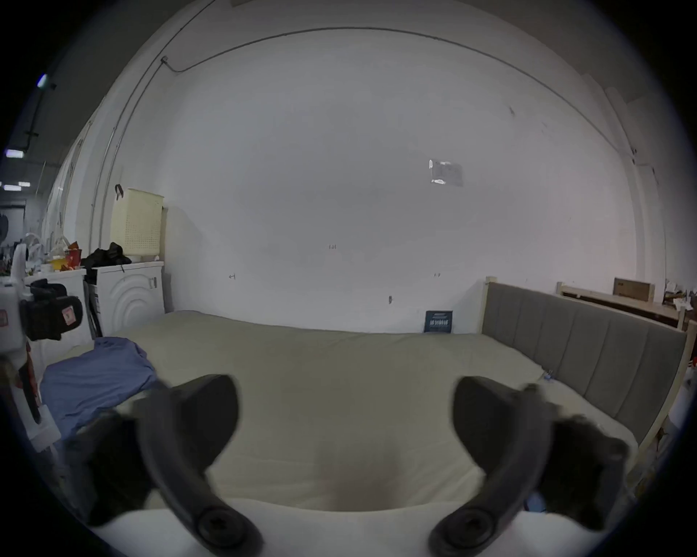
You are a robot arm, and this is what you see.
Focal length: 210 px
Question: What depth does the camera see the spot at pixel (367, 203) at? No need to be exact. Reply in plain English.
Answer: From the lens, the spot at pixel (367, 203) is about 111 cm away.

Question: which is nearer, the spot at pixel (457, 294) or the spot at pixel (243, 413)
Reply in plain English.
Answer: In the depth comparison of the spot at pixel (457, 294) and the spot at pixel (243, 413), the closer one is the spot at pixel (243, 413).

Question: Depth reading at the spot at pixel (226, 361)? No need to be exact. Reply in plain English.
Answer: In this image, the depth of the spot at pixel (226, 361) is roughly 64 cm.

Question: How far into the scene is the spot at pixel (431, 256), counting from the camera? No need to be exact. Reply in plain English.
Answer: Looking through the camera, the spot at pixel (431, 256) is about 112 cm away.

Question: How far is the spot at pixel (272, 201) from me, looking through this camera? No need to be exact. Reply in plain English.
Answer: Seen from the camera, the spot at pixel (272, 201) lies at a depth of 112 cm.

